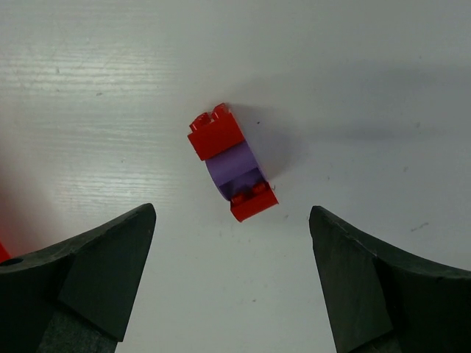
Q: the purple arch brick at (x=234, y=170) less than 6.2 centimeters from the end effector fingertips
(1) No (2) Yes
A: (2)
